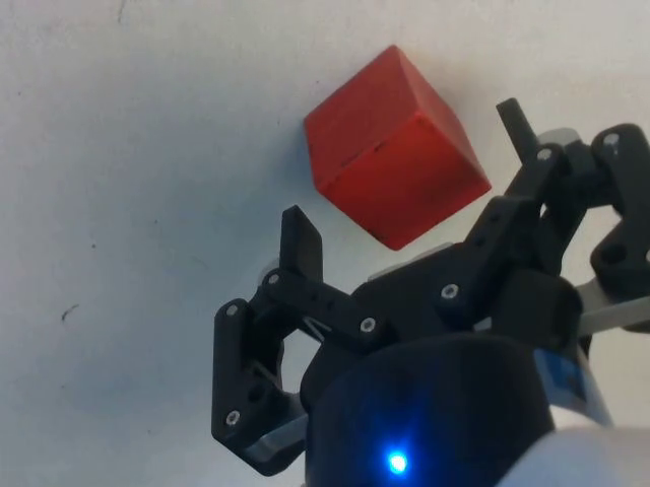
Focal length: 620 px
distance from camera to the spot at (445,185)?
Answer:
0.232 meters
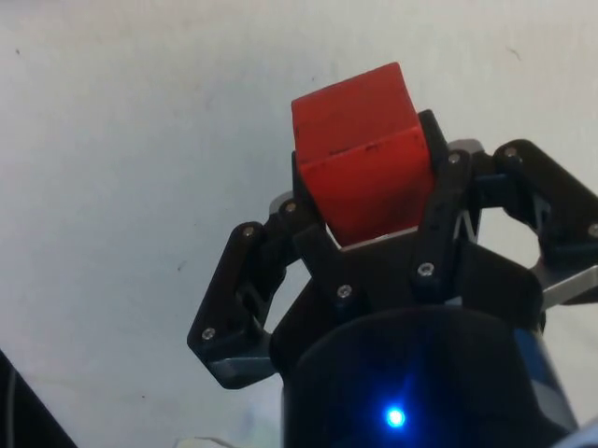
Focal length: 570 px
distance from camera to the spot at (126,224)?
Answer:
0.512 meters
